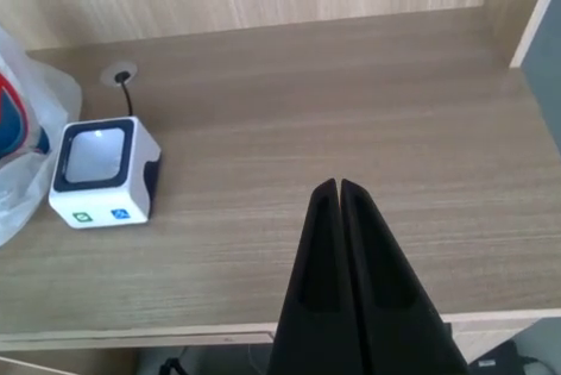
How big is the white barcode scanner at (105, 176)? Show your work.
True size ≈ 12.2 cm
Opposite edges: (105, 120), (105, 225)
Size in pixels = 225 - 120 = 105 px
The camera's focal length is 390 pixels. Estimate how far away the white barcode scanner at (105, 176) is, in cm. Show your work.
Depth = focal length × true size / size in pixels = 390 × 12.2 / 105 = 45.3 cm
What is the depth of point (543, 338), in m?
1.073
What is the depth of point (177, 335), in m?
0.396
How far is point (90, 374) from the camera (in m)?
0.894
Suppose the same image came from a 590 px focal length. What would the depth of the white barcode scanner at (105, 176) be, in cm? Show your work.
Depth = focal length × true size / size in pixels = 590 × 12.2 / 105 = 68.6 cm
